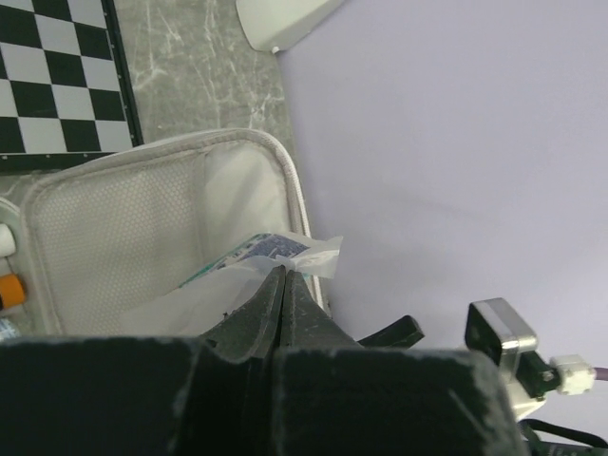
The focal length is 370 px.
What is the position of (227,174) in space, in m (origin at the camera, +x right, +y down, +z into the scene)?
(-0.052, -0.039, 0.256)

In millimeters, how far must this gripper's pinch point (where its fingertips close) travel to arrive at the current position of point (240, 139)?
137

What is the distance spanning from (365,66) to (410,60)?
79 millimetres

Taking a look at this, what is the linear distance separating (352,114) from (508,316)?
0.486m

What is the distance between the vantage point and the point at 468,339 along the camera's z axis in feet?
0.871

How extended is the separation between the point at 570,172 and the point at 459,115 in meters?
0.162

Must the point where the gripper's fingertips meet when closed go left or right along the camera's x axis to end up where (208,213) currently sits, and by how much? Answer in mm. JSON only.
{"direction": "left", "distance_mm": 59}

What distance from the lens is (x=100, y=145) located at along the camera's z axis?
0.410m

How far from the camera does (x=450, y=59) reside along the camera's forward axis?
20.79 inches

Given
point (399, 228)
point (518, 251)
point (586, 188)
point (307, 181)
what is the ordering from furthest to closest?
point (307, 181), point (399, 228), point (518, 251), point (586, 188)

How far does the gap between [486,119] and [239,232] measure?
429 millimetres

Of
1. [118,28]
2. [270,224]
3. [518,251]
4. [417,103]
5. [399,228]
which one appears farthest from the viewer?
[399,228]

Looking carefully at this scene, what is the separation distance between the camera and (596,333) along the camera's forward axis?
49.9 cm

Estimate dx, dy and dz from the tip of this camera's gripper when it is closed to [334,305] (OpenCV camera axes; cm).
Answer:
(7.3, 13.8, 62.5)

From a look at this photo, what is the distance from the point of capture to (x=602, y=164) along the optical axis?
0.450 metres

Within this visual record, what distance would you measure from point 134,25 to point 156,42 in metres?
0.031

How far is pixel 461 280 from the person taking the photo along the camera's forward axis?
59.4cm

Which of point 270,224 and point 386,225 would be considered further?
point 386,225

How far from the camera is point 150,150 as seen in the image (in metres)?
0.264

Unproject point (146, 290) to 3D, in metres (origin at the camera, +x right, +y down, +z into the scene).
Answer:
(-0.118, 0.045, 0.280)

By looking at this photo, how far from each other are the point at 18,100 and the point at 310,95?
462 mm

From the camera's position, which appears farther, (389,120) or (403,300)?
(403,300)

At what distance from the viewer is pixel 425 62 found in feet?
1.809

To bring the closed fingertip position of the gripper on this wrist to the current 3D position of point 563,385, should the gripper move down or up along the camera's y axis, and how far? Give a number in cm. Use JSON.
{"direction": "down", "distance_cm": 7.0}

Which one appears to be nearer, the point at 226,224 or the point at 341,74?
the point at 226,224

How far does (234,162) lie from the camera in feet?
0.839

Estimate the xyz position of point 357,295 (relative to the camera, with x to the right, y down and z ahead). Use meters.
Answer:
(0.108, 0.129, 0.733)
